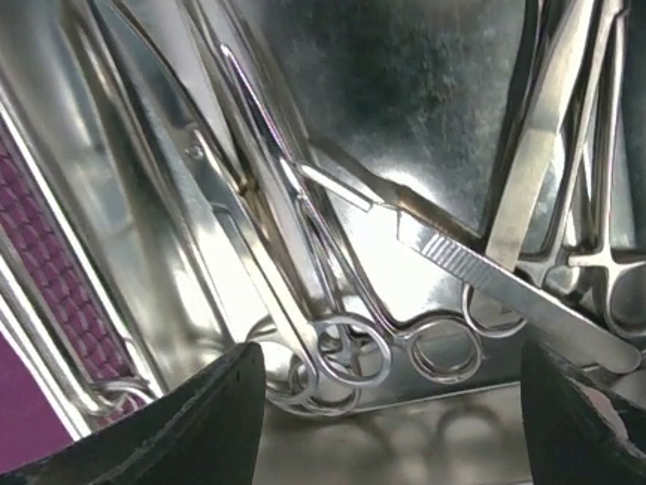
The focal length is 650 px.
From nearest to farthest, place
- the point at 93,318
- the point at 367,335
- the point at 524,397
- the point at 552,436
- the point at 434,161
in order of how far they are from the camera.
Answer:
1. the point at 552,436
2. the point at 524,397
3. the point at 93,318
4. the point at 434,161
5. the point at 367,335

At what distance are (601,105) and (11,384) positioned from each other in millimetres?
223

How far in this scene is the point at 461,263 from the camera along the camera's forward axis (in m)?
0.186

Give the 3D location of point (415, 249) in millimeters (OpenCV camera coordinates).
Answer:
(27, 2, 186)

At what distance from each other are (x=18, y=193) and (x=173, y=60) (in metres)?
0.057

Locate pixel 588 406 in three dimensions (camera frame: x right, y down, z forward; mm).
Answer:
(41, 26, 95)

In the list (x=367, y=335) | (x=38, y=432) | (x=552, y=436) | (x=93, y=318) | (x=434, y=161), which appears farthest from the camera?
(x=38, y=432)

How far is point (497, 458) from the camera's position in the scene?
19.8cm

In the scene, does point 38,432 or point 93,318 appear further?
point 38,432

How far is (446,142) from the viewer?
0.181m

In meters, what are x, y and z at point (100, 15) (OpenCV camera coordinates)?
(-0.057, -0.059, 0.177)

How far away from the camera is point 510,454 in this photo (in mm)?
198

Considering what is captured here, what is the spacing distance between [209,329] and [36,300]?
0.076 meters

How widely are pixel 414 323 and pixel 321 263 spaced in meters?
0.036

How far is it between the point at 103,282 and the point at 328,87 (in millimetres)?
77

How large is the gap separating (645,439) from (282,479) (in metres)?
0.146

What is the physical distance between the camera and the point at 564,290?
0.630 ft

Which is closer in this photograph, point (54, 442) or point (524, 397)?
point (524, 397)

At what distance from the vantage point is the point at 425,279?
20.0 centimetres

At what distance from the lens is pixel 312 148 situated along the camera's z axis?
187 millimetres

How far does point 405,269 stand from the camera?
0.655ft

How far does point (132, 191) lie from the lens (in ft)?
0.639
